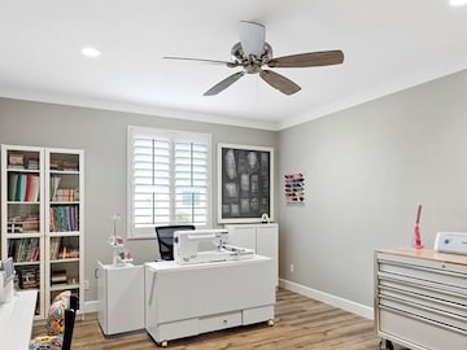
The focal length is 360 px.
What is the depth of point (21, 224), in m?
3.987
